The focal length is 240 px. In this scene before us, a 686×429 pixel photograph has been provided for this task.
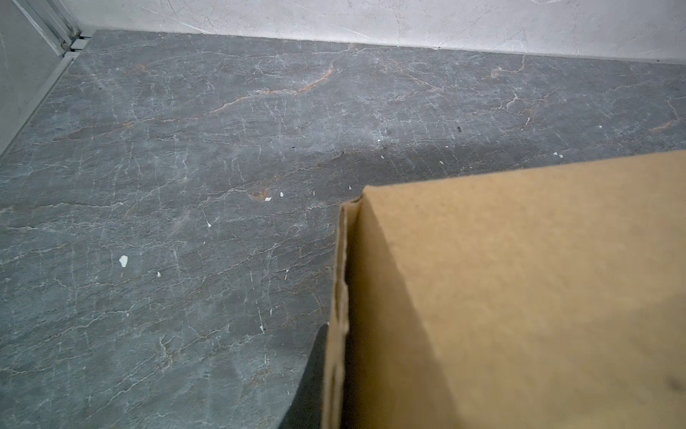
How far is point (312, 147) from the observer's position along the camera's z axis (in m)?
0.283

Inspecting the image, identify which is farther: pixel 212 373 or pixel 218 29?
pixel 218 29

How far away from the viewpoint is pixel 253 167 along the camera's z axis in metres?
0.264

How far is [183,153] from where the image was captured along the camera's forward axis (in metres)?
0.264

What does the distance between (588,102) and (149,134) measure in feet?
2.019

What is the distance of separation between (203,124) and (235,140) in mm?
45

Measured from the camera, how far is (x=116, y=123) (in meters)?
0.274

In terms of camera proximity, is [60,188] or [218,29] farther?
[218,29]

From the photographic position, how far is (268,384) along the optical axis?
17.7cm

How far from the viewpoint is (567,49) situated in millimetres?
457

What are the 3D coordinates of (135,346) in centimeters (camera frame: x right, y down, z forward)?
(-15.6, 10.1, 18.1)

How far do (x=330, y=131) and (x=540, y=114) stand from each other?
0.309 meters

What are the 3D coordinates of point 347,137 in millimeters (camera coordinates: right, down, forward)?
(6, -75, 294)

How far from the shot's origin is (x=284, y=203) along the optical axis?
0.247m

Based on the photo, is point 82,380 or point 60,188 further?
point 60,188

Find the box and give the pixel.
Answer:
(520, 297)

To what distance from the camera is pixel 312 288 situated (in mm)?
211

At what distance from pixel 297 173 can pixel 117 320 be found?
0.187 m
